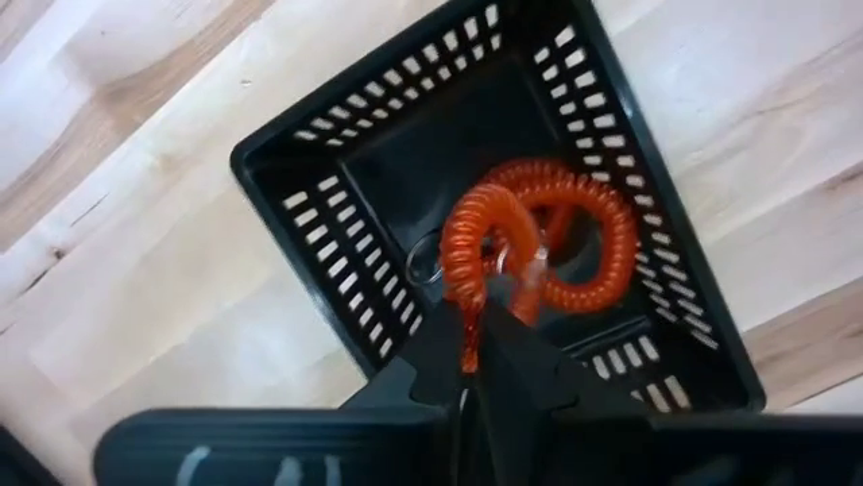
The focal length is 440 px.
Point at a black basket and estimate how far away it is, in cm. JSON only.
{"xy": [492, 87], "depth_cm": 17.0}
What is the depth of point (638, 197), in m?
0.140
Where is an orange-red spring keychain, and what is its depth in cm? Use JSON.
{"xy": [529, 184], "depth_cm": 15.9}
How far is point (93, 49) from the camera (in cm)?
18.7
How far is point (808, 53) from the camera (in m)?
0.156
